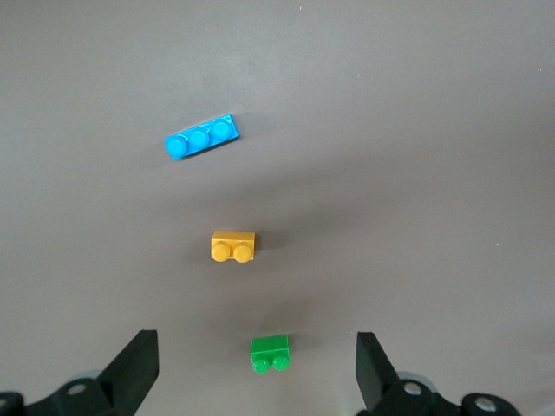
**Question:** Estimate how far from the lens pixel (180,130) is.
a. 23.2 cm b. 48.0 cm c. 11.2 cm
**Answer:** b.

**Question:** Estimate how far from the lens pixel (309,380) is.
a. 38.4 cm b. 96.9 cm c. 24.2 cm d. 61.0 cm
**Answer:** d.

**Question:** Estimate how far from the lens pixel (415,104) is.
a. 48.8 cm b. 69.5 cm
**Answer:** a.

**Question:** Estimate how far from the lens pixel (188,207) is.
a. 51.1 cm b. 111.4 cm c. 242.9 cm d. 529.6 cm
**Answer:** a.

**Question:** Estimate how far from the lens pixel (158,290) is.
a. 54.5 cm b. 15.1 cm c. 8.0 cm d. 28.7 cm
**Answer:** a.

**Question:** Estimate how far from the lens pixel (94,347) is.
a. 131.9 cm b. 86.5 cm c. 56.7 cm
**Answer:** c.

**Question:** Give me the depth of pixel (499,294).
a. 39.3 cm b. 128.2 cm c. 86.4 cm d. 58.3 cm
**Answer:** d.

